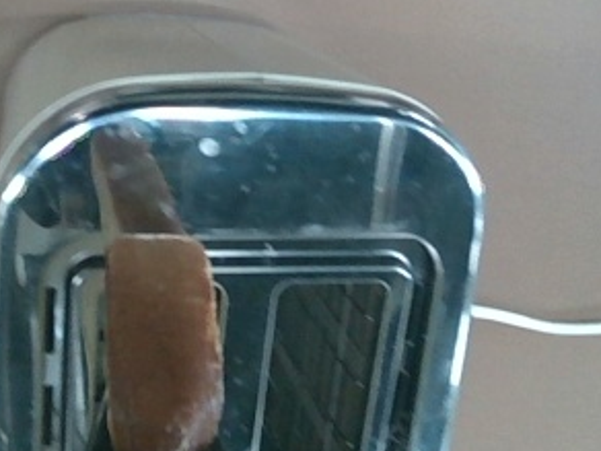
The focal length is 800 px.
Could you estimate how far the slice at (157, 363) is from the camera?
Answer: Roughly 0.130 metres.
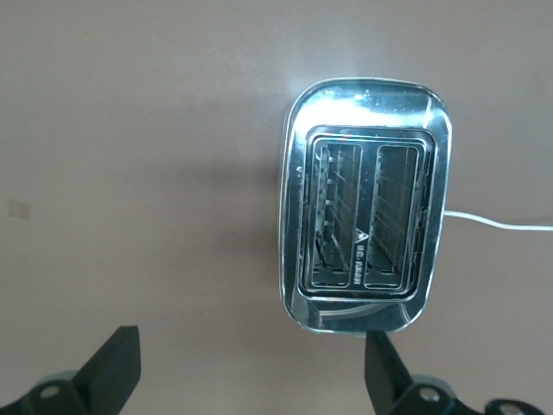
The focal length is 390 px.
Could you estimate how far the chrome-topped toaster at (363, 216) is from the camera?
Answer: Roughly 0.370 metres.
